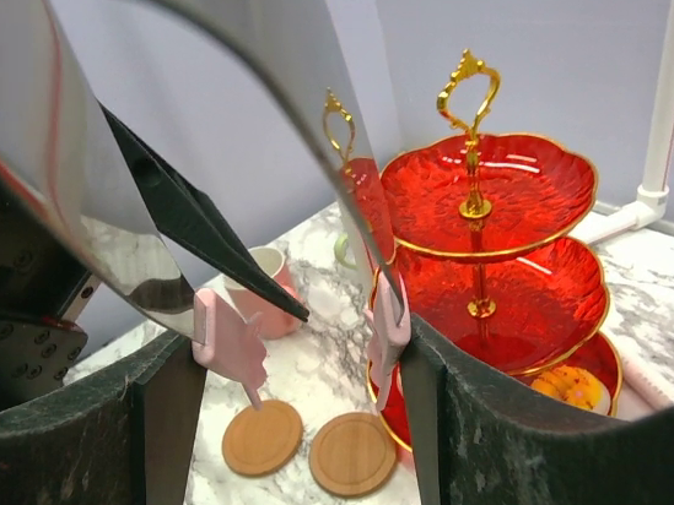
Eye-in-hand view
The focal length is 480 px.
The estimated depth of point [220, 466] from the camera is 0.502 metres.
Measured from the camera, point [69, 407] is 0.075 metres away.
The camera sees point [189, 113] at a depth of 0.712 metres.
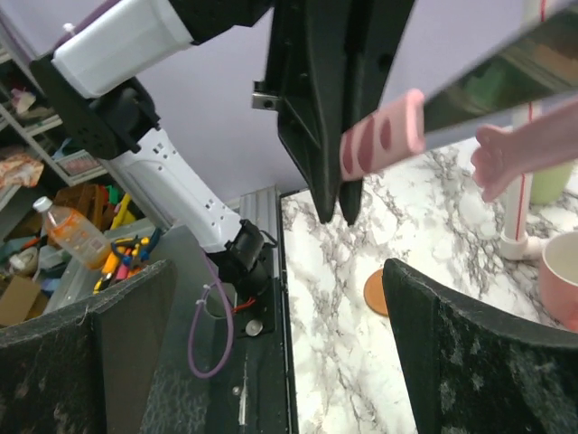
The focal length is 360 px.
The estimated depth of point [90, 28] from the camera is 0.326 metres.
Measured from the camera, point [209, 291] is 0.692 metres away.
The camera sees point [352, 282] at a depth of 0.597 metres.
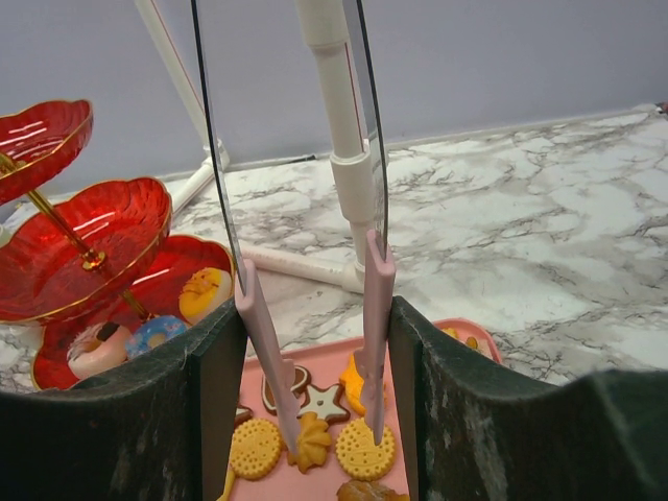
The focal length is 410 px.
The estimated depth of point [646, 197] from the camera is 0.462 metres.
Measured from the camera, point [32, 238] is 0.429 metres away.
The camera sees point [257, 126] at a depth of 0.683 metres.
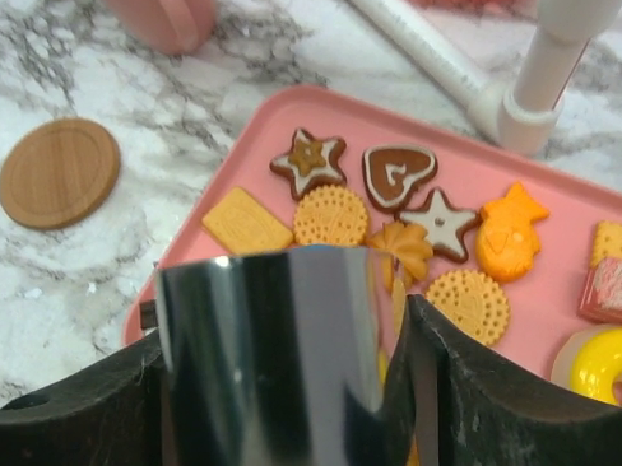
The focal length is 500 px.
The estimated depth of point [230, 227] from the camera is 0.321 metres.
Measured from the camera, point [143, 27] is 0.361 metres away.
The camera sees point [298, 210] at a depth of 0.315 metres.
